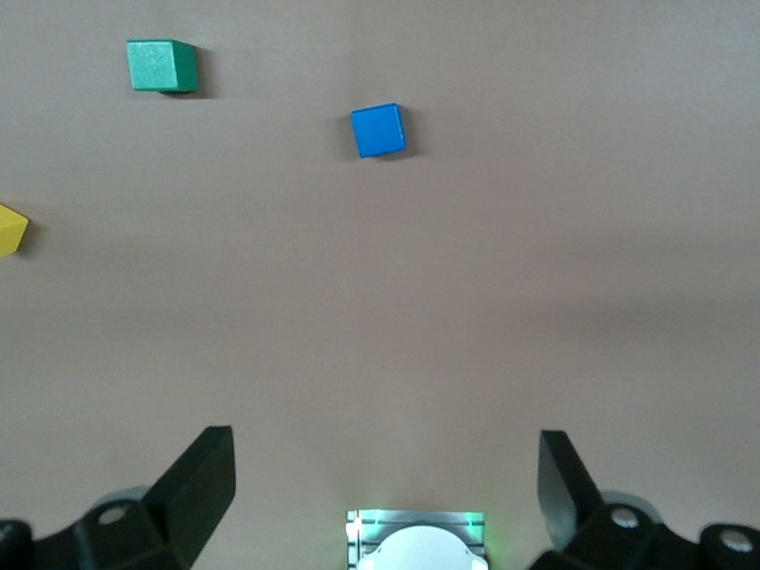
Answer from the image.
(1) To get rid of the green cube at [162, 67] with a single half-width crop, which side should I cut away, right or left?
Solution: left
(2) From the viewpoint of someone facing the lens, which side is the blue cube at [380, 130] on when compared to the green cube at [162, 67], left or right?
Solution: left
